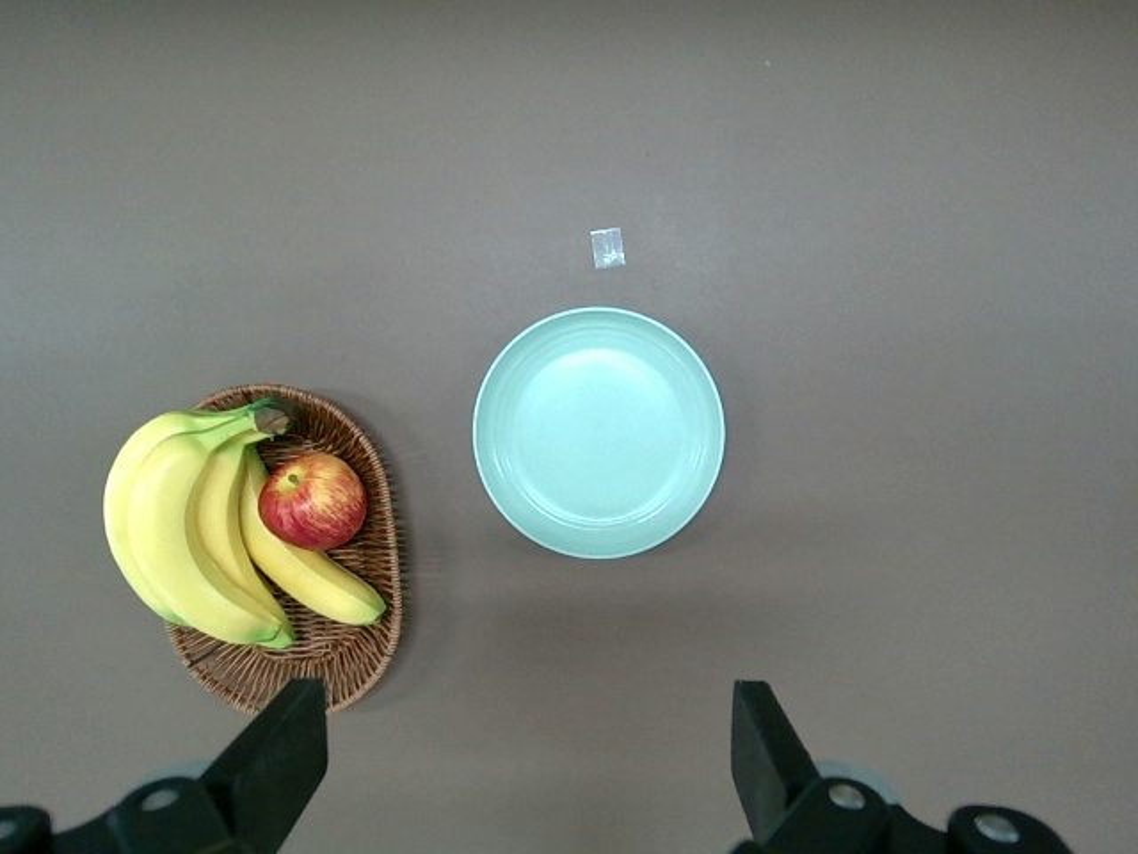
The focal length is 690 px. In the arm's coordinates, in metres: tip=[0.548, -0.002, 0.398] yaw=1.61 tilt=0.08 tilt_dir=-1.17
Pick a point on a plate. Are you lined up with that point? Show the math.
Plate: at (598, 410)
Spot straight below the gripper: (598, 454)
Offset right in the image: about 0.000 m
Offset up in the image: about 0.036 m
Image right, in the arm's axes = (cos(yaw), sin(yaw)) = (cos(1.61), sin(1.61)) = (-0.039, 0.999)
Image up, in the arm's axes = (-sin(yaw), cos(yaw)) = (-0.999, -0.039)
Move = offset right * image right + offset up * image up = 0.000 * (-0.039, 0.999) + 0.036 * (-0.999, -0.039) = (-0.036, -0.001) m
Goal = tip + move = (0.548, -0.002) + (-0.036, -0.001) = (0.512, -0.003) m
Length of the move = sqrt((-0.036)^2 + (-0.001)^2) = 0.036 m
Lined up (within 0.02 m)? 0.036 >= 0.02, so no
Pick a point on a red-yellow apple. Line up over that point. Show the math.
Red-yellow apple: at (313, 499)
Spot straight below the gripper: (598, 454)
Offset right in the image: about -0.209 m
Offset up in the image: about -0.023 m
Image right, in the arm's axes = (cos(yaw), sin(yaw)) = (cos(1.61), sin(1.61)) = (-0.039, 0.999)
Image up, in the arm's axes = (-sin(yaw), cos(yaw)) = (-0.999, -0.039)
Move = offset right * image right + offset up * image up = -0.209 * (-0.039, 0.999) + (-0.023) * (-0.999, -0.039) = (0.031, -0.208) m
Goal = tip + move = (0.548, -0.002) + (0.031, -0.208) = (0.579, -0.210) m
Length of the move = sqrt(0.031^2 + (-0.208)^2) = 0.210 m
Lined up already (within 0.02 m)? 0.210 >= 0.02, so no
